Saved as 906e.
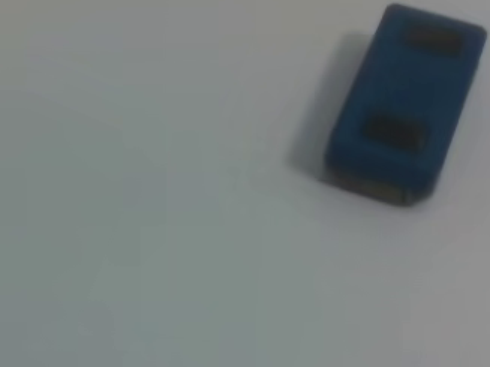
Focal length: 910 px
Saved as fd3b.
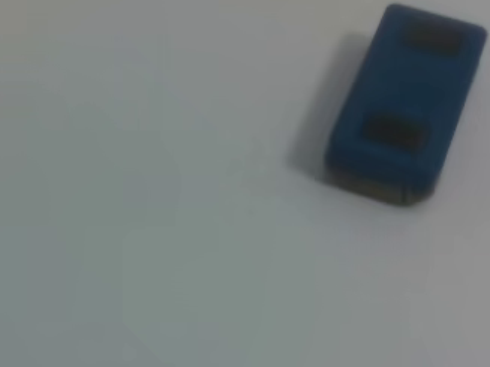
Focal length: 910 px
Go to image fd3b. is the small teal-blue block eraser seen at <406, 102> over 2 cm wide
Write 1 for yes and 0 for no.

1

